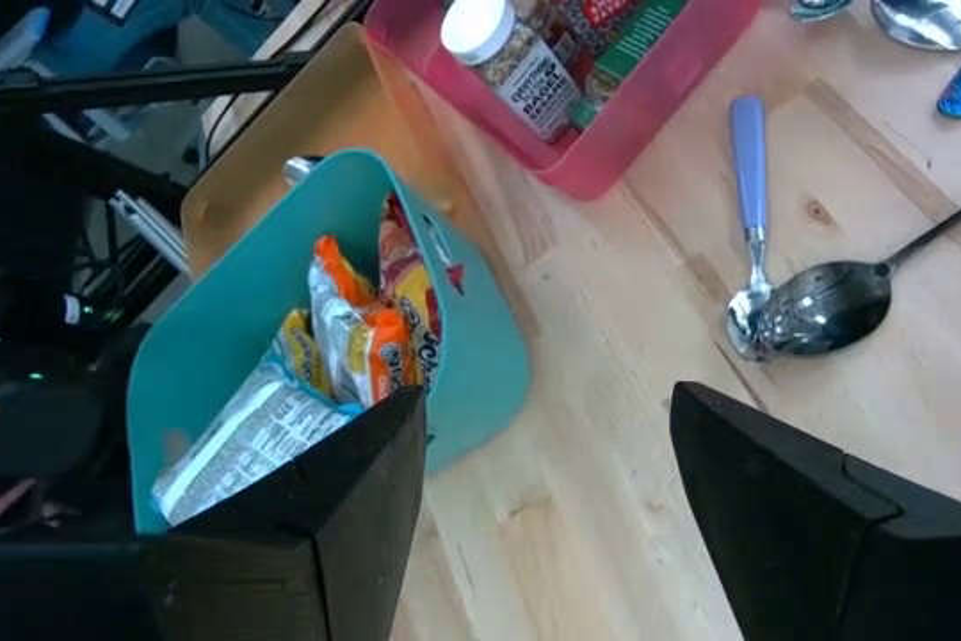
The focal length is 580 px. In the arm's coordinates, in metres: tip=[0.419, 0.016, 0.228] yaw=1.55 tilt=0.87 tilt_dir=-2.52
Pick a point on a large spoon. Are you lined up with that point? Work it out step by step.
Large spoon: pixel (826, 308)
Where the gripper would land if lowered straight down: (796, 467)
Gap right in the picture ≈ 0.027 m
Gap up in the picture ≈ 0.074 m
Picture right, in the arm's axes = (cos(yaw), sin(yaw)) = (cos(1.55), sin(1.55)) = (0.021, 1.000)
Picture up, in the arm's axes = (-sin(yaw), cos(yaw)) = (-1.000, 0.021)
Move = gap right × picture right + gap up × picture up = 0.027 × (0.021, 1.000) + 0.074 × (-1.000, 0.021) = (-0.073, 0.029) m
Goal = tip + move = (0.419, 0.016) + (-0.073, 0.029) = (0.346, 0.045) m
Distance to move = √((-0.073)² + 0.029²) = 0.079 m
Lined up (within 0.02 m)? 0.079 ≥ 0.02, so no
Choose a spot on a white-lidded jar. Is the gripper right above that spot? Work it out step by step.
White-lidded jar: pixel (495, 45)
Where the gripper would land if lowered straight down: (796, 467)
Gap right in the picture ≈ -0.105 m
Gap up in the picture ≈ 0.230 m
Picture right, in the arm's axes = (cos(yaw), sin(yaw)) = (cos(1.55), sin(1.55)) = (0.021, 1.000)
Picture up, in the arm's axes = (-sin(yaw), cos(yaw)) = (-1.000, 0.021)
Move = gap right × picture right + gap up × picture up = -0.105 × (0.021, 1.000) + 0.230 × (-1.000, 0.021) = (-0.232, -0.100) m
Goal = tip + move = (0.419, 0.016) + (-0.232, -0.100) = (0.187, -0.084) m
Distance to move = √((-0.232)² + (-0.100)²) = 0.253 m
Lined up (within 0.02 m)? 0.253 ≥ 0.02, so no
